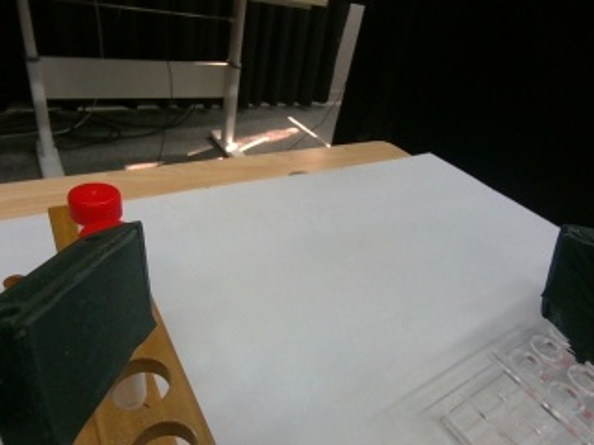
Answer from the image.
Q1. Work out how far the red cap located at (93, 206) is from the camera's viewpoint.
A1. roughly 16.8 centimeters

Q2. I need the depth offset of pixel (80, 108) relative to pixel (123, 173), please.
A2. roughly 147.3 centimeters

Q3. Could you estimate how far pixel (305, 165) is from the camera?
A3. roughly 59.0 centimeters

Q4. Pixel (390, 154) or pixel (212, 312), farther from camera?
A4. pixel (390, 154)

Q5. distance camera pixel (103, 89)
A5. roughly 157.5 centimeters

Q6. Let me know the depth of pixel (398, 390).
A6. roughly 27.6 centimeters

